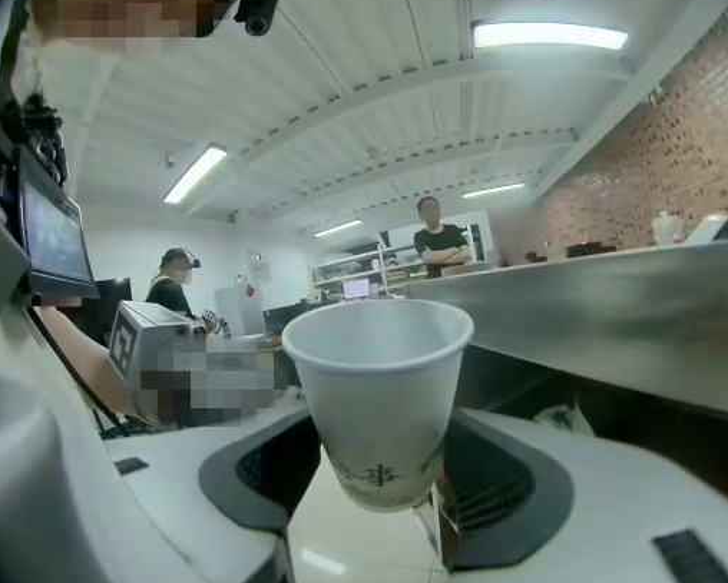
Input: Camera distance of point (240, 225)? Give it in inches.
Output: 139.3 in.
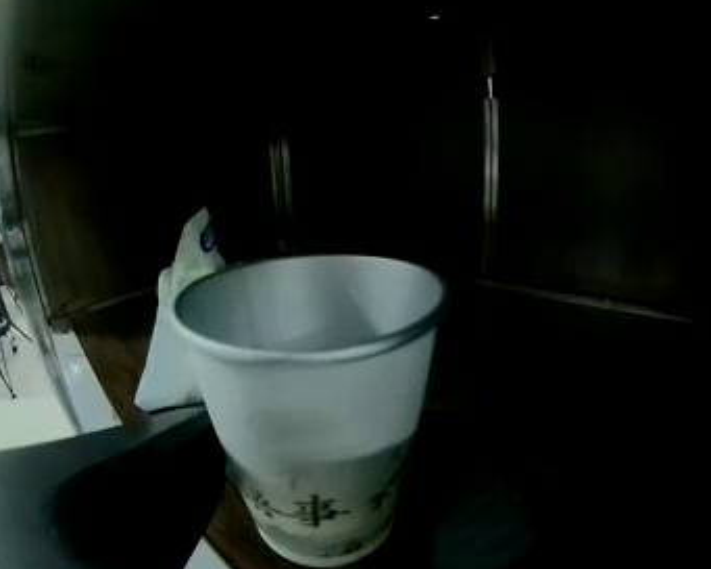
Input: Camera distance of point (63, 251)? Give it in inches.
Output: 10.9 in.
